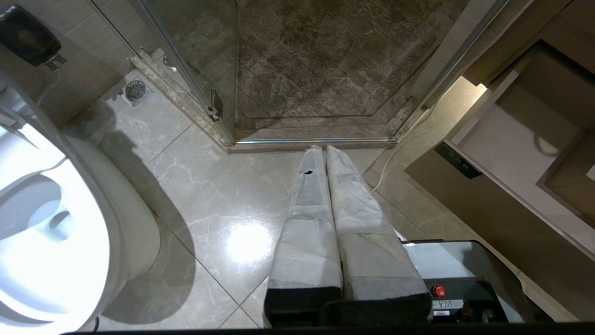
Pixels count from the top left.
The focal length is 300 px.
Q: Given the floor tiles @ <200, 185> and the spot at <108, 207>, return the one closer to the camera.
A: the spot at <108, 207>
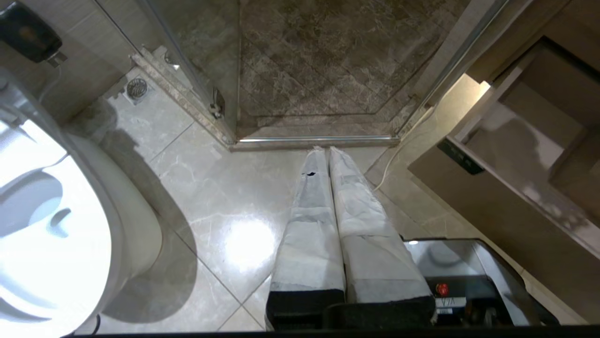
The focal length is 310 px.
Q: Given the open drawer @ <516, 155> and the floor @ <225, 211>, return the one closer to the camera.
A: the open drawer
